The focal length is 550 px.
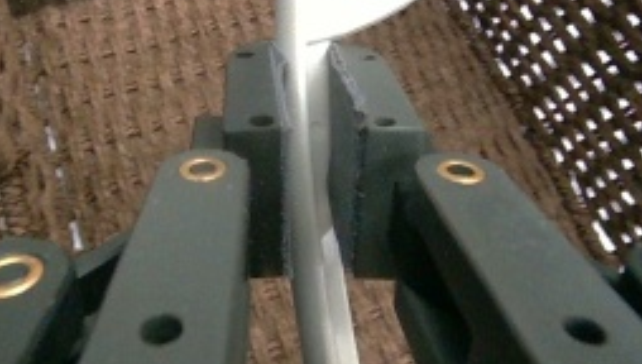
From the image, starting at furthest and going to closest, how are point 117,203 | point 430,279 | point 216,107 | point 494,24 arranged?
point 494,24 > point 216,107 > point 117,203 > point 430,279

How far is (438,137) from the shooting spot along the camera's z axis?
0.990 feet

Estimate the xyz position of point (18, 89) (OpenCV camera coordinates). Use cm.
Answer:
(-13.1, -4.0, 22.4)

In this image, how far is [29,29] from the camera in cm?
28.0

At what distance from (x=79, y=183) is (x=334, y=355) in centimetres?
19.6

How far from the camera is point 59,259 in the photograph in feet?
0.210

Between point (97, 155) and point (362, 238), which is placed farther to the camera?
point (97, 155)

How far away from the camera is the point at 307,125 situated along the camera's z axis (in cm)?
10.5

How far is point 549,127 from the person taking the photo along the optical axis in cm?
30.1

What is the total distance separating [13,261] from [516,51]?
0.947 feet

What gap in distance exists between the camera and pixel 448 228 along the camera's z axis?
0.071m

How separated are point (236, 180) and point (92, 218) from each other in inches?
7.87

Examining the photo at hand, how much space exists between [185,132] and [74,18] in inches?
3.73

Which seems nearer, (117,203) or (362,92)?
(362,92)

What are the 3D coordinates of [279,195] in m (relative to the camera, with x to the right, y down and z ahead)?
(-0.007, 0.002, 0.089)

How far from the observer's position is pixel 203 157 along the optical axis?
0.081 m

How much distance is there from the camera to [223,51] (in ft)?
0.978

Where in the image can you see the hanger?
(309,155)
